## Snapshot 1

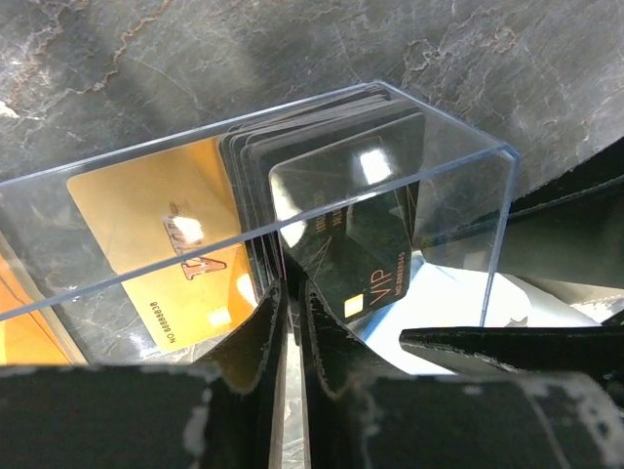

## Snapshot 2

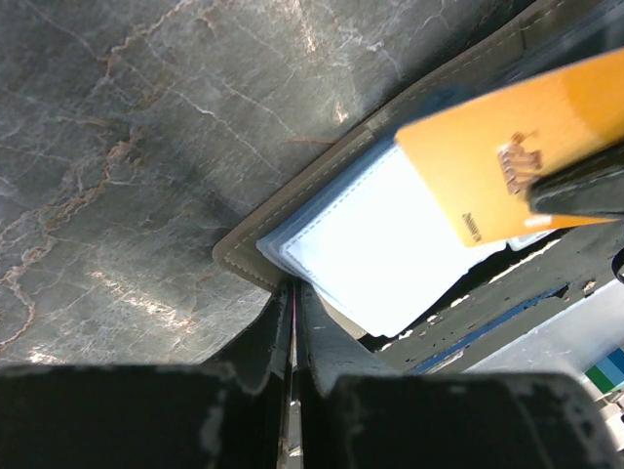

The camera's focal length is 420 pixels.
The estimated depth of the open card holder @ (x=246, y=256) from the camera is 130 mm.
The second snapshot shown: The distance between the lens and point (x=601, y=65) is 95 mm.
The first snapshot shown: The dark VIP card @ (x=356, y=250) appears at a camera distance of 152 mm.
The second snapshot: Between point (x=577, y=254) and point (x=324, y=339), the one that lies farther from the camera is point (x=577, y=254).
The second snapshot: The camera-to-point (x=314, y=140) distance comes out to 112 mm.
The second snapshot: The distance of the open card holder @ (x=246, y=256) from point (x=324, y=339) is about 46 mm.
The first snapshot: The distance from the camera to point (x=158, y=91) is 124 mm.
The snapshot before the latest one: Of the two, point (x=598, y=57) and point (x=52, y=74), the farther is point (x=598, y=57).
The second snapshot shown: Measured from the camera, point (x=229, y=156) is 104 mm away.
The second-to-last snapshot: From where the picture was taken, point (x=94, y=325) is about 163 mm away.
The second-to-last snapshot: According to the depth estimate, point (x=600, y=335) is 93 mm from the camera.
